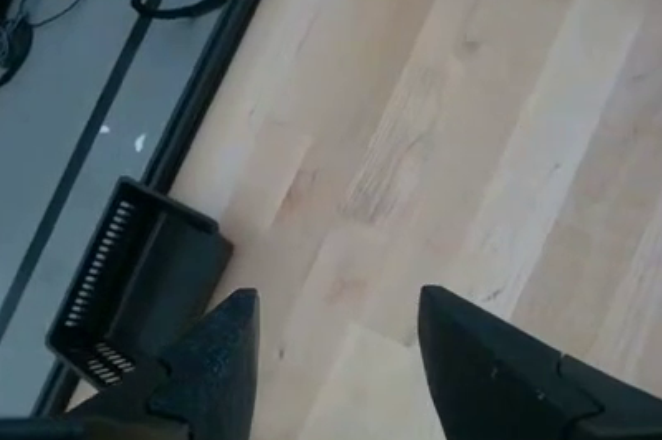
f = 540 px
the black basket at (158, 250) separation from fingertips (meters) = 0.38
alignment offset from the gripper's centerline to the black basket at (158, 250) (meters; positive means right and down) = (-0.12, 0.14)
